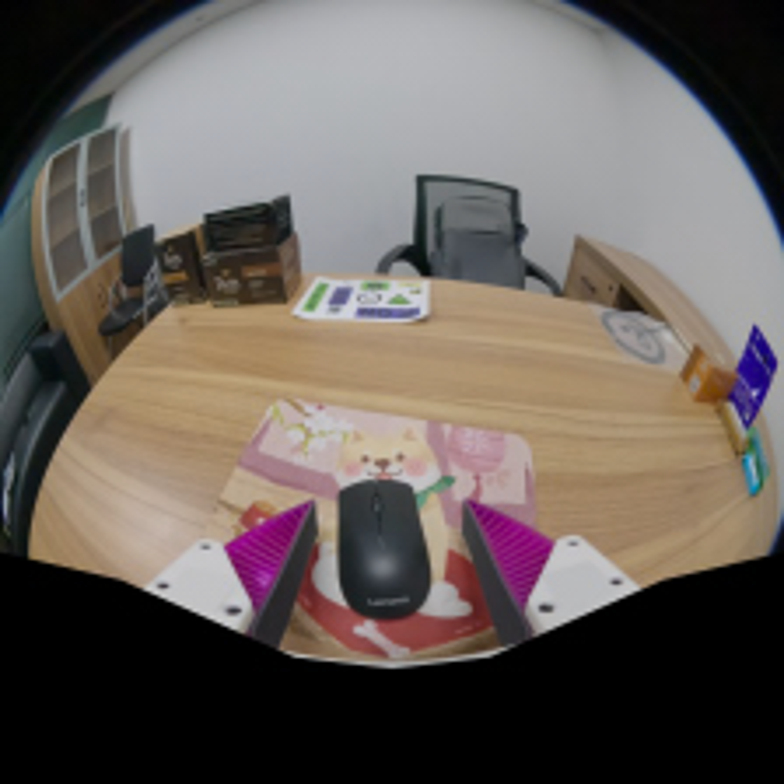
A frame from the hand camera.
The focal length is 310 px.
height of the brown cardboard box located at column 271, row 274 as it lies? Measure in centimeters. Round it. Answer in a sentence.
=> As it sits, the brown cardboard box located at column 271, row 274 is 9 cm tall.
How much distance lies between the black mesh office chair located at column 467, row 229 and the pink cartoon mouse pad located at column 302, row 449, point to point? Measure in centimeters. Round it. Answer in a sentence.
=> As the crow flies, the black mesh office chair located at column 467, row 229 to the pink cartoon mouse pad located at column 302, row 449 is 98 cm.
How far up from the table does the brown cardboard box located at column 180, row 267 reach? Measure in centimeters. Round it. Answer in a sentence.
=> The brown cardboard box located at column 180, row 267 stands 14 cm high.
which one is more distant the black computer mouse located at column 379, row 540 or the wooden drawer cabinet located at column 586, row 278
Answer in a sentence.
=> Comparing the black computer mouse located at column 379, row 540 with the wooden drawer cabinet located at column 586, row 278, the object at greater depth is the wooden drawer cabinet.
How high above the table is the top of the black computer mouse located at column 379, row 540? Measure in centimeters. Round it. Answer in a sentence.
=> The top of the black computer mouse located at column 379, row 540 is 4 cm above the table.
